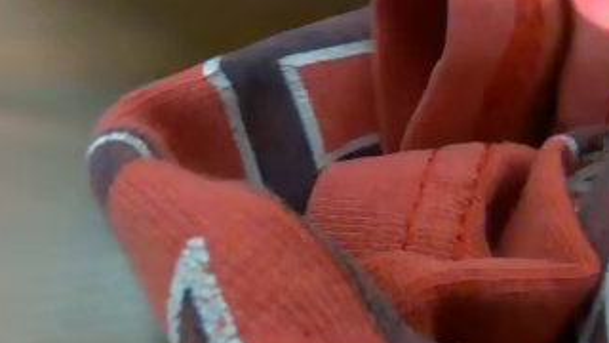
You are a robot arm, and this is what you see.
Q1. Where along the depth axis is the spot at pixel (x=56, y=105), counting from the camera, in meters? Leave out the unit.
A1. 0.157

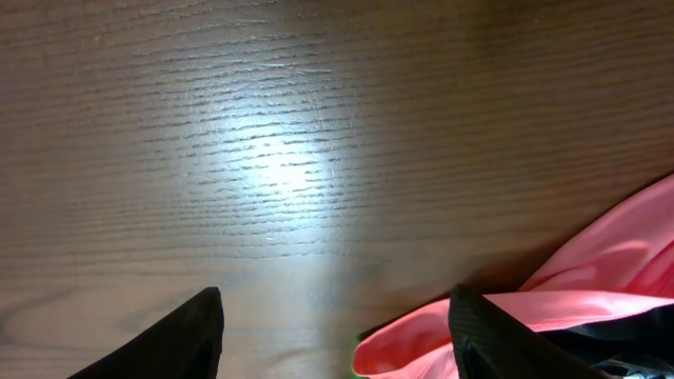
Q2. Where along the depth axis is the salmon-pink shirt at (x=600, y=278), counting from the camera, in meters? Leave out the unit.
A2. 0.184

